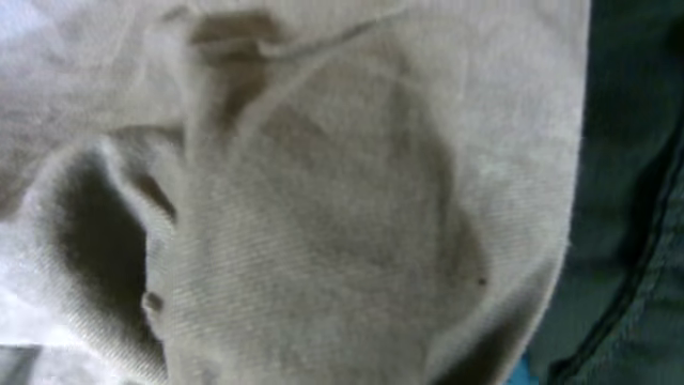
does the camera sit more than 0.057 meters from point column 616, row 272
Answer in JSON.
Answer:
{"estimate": true}
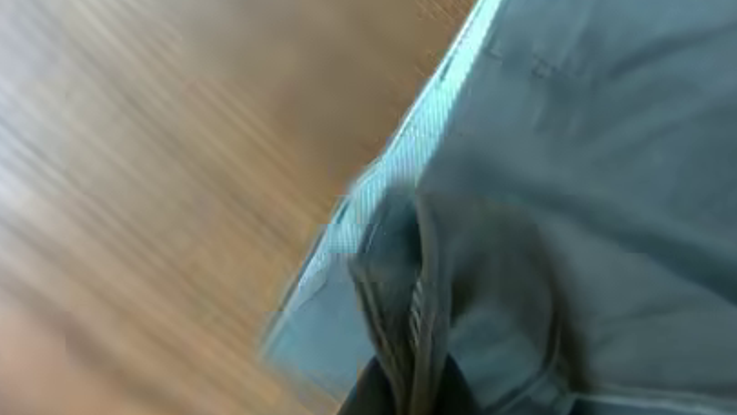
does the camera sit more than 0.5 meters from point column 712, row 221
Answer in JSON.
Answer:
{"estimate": false}
